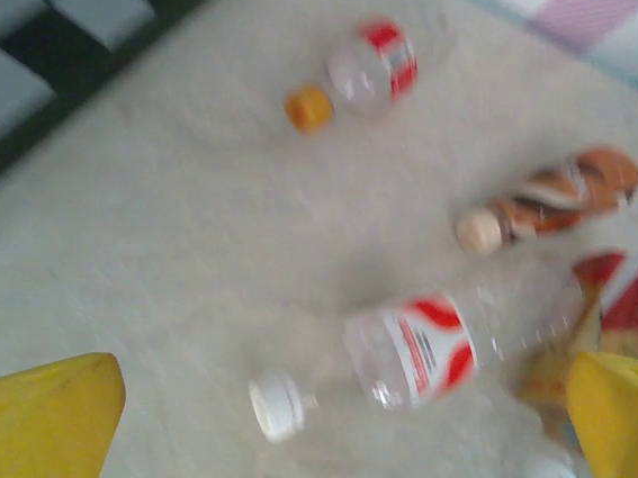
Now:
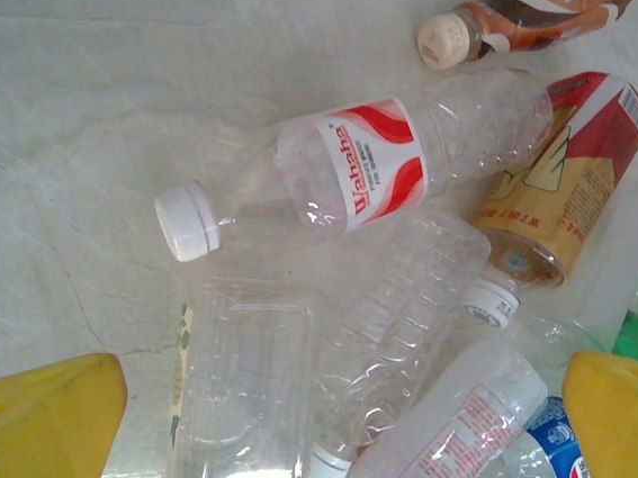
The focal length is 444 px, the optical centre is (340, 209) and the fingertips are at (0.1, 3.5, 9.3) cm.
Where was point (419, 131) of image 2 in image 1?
[465, 316]
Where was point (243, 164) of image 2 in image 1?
[323, 352]
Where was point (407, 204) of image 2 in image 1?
[461, 381]
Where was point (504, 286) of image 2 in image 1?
[561, 459]
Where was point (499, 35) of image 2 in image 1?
[526, 226]
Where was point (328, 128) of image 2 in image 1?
[392, 322]
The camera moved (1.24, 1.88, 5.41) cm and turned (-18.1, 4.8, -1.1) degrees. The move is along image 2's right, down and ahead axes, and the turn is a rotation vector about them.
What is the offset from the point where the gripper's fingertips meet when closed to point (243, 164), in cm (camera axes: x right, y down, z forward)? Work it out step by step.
In image 1: (323, 352)
Lens distortion: small
Without the rotation = (323, 352) rotated by (18.1, -4.8, 1.1) degrees = (286, 207)
Disparity in x = 286 - 243 = 43 px
Pixels from centre = 286 - 340 = -54 px
Depth = (focal length * move right - pixels from centre * move ahead) / disparity = (444 * 1.24 - (-54) * 5.41) / 43 = (550.56 - (-292.14)) / 43 = 842.7 / 43 = 19.6 cm
Right of the camera = (x - centre x) * depth / focal length = (243 - 340) * 19.6 / 444 = -4.3 cm
Down from the camera = (y - centre y) * depth / focal length = (164 - 209) * 19.6 / 444 = -2.0 cm
From the fingertips = (right, down, depth) - fingertips = (-4.3, -2.0, 19.6) - (0.1, 3.5, 9.3) = (-4.4, -5.5, 10.3) cm
Between the fingers? no
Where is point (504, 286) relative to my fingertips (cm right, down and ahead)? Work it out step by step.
In image 1: (561, 459)
Lens distortion: small, but the shift is too small to rely on once the turn is undone
Depth by eye ≈ 26.5 cm
Right of the camera = (x - centre x) * depth / focal length = (504 - 340) * 26.5 / 444 = 9.8 cm
Down from the camera = (y - centre y) * depth / focal length = (286 - 209) * 26.5 / 444 = 4.6 cm
From the fingertips = (right, down, depth) - fingertips = (9.8, 4.6, 26.5) - (0.1, 3.5, 9.3) = (9.7, 1.1, 17.2) cm
Between the fingers? no
